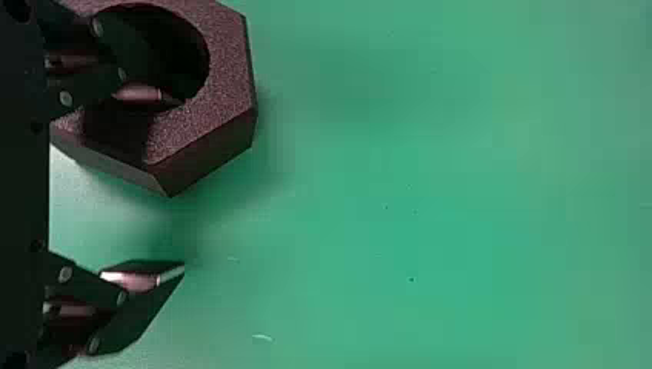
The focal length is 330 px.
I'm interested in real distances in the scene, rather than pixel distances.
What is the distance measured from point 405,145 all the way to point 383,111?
0.091ft

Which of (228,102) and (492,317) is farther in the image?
(492,317)

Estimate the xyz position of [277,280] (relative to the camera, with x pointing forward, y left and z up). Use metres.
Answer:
(0.184, 0.028, -0.052)

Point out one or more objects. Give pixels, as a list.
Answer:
- nut [223,73]

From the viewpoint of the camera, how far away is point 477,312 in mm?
211

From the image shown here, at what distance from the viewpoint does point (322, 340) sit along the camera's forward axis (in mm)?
182

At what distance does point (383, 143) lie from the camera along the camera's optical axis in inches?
8.80

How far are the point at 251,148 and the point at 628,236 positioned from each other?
11.90 inches

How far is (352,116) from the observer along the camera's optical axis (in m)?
0.222

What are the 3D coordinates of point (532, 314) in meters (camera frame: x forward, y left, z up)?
(0.223, -0.139, -0.086)

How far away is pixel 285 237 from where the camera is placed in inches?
7.51

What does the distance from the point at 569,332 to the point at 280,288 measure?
0.204 meters

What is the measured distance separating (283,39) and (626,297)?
317 millimetres

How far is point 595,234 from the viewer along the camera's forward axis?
0.840 ft

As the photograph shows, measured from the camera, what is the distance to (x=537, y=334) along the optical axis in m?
0.220

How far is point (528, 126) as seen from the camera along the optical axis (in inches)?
10.38

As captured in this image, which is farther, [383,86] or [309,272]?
[383,86]

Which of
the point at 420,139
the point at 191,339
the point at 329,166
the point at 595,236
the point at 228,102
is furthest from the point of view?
the point at 595,236
